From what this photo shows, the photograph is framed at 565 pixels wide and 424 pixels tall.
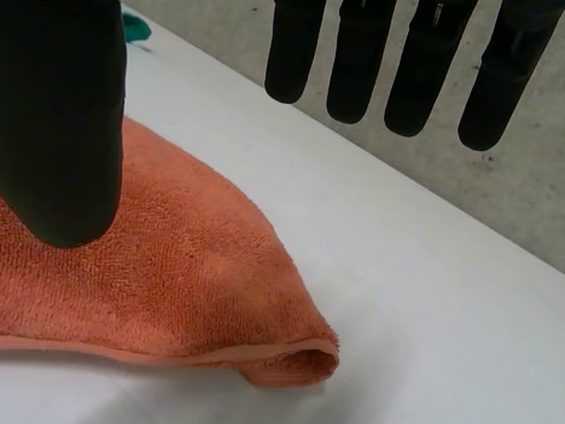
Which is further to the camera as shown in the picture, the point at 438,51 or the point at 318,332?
the point at 318,332

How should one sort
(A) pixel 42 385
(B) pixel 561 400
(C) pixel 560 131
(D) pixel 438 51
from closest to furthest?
1. (D) pixel 438 51
2. (A) pixel 42 385
3. (B) pixel 561 400
4. (C) pixel 560 131

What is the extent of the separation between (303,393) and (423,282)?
0.195m

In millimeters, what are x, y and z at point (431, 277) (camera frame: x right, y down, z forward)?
(130, 57, 409)

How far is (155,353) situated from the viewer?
0.208 m

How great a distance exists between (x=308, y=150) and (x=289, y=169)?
9.6 centimetres

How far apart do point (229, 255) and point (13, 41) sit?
17.0cm

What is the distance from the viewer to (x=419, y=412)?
0.256 metres

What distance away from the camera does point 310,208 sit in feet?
1.413

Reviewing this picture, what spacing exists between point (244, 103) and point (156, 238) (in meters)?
0.440

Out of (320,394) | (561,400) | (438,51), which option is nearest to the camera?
(438,51)

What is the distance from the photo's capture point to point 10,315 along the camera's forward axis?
0.192 m

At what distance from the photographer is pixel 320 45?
2.292 feet

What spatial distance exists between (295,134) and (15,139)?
54.4 cm

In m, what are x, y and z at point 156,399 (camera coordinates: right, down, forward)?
(-0.053, 0.079, 0.200)

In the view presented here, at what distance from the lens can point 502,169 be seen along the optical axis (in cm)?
60.8

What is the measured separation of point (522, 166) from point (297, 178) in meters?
0.312

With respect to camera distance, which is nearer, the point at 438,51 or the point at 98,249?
the point at 438,51

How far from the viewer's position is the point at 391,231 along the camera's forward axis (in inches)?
18.30

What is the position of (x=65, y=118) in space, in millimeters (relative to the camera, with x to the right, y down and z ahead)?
(-34, -15, 75)

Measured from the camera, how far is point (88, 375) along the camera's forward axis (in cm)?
19.7

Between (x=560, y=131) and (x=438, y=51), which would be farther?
(x=560, y=131)

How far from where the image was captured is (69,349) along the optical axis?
7.60 inches
